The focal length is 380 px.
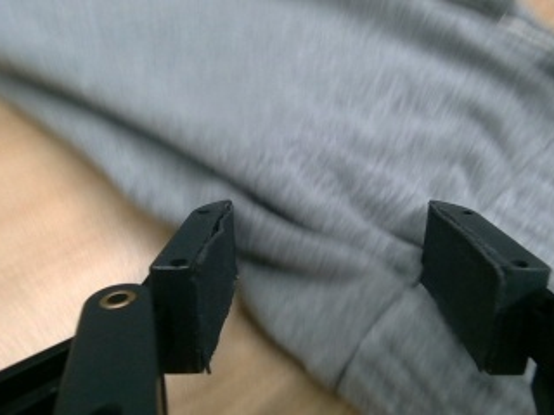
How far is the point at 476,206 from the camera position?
116 millimetres

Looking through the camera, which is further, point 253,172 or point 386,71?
point 386,71

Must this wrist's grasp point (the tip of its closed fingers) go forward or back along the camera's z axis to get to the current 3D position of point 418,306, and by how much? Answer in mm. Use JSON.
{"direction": "back", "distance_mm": 21}

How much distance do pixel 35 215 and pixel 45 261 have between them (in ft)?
0.06

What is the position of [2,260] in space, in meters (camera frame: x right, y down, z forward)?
(-0.085, 0.016, 0.119)

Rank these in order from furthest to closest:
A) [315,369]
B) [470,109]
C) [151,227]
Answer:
[470,109] > [151,227] > [315,369]

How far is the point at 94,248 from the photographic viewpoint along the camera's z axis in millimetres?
124

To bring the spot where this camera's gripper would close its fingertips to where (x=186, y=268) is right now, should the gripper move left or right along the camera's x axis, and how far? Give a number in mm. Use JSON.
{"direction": "left", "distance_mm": 31}

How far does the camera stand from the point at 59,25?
0.14m

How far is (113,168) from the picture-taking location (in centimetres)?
11.5

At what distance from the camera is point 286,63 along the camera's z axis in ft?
0.49

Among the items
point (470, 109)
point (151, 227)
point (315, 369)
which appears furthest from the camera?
point (470, 109)

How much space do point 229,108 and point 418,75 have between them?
0.08 meters

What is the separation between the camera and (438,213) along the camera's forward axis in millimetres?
89

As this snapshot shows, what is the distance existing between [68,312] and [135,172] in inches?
1.80

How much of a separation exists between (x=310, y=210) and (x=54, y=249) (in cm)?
8.3

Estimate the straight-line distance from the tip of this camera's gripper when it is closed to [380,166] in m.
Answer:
0.03

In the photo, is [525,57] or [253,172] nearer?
[253,172]

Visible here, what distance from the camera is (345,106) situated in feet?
0.45

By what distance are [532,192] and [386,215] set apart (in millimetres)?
56

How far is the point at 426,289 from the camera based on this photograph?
0.09m

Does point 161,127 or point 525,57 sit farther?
point 525,57

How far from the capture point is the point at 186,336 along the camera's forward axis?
7.0 centimetres

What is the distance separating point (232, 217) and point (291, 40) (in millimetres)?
95

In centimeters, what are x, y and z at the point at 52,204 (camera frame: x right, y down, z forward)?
(-7.6, -0.1, 13.1)

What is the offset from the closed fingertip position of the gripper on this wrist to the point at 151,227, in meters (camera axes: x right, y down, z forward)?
(-0.052, -0.002, 0.002)

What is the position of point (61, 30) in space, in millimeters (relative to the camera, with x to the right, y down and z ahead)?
(-80, -66, 142)
